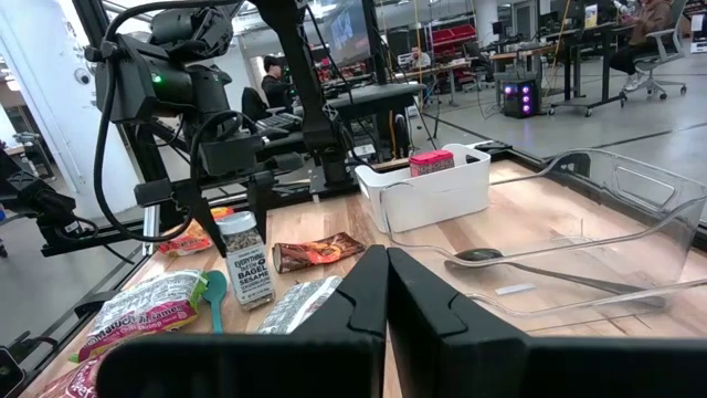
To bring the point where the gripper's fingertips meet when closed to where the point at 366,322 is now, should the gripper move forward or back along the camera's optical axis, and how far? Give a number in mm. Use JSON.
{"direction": "back", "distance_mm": 48}

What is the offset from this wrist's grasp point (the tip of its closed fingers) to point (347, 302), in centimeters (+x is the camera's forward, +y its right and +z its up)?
(-4.1, -1.2, -0.1)

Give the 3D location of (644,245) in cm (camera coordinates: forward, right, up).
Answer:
(40.0, 32.8, -5.0)

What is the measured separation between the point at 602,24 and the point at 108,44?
14.988 feet

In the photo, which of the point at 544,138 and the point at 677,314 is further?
the point at 544,138

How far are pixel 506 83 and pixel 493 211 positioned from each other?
14.130 feet

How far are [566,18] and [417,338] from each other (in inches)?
187.56

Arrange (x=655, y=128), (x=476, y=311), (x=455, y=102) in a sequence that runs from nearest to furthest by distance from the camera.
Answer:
(x=476, y=311)
(x=655, y=128)
(x=455, y=102)

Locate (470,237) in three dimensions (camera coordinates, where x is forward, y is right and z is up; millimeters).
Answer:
(494, 160, -50)

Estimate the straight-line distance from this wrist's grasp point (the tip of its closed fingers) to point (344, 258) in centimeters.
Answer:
40.5

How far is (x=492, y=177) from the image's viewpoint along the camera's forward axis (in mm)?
685

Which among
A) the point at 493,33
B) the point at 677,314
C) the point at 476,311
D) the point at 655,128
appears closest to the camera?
the point at 476,311

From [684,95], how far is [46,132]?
21.282 ft

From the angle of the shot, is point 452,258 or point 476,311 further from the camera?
point 452,258

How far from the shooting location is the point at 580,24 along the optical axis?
12.213ft

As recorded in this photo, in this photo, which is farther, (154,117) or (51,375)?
(51,375)

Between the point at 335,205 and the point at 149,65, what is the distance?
0.428 m

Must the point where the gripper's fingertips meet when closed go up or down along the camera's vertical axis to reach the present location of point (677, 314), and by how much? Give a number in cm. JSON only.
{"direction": "down", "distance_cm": 7.9}

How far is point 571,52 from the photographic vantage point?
3.880m

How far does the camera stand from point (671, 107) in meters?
3.549

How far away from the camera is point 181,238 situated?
61.2 centimetres

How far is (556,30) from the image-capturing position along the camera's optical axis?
3922mm

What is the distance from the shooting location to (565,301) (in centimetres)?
34.4

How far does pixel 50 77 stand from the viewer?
10.479 ft

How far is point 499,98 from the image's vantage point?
14.798 feet

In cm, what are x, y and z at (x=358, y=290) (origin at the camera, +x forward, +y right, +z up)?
(7.3, 0.1, -1.8)

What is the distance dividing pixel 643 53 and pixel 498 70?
1466mm
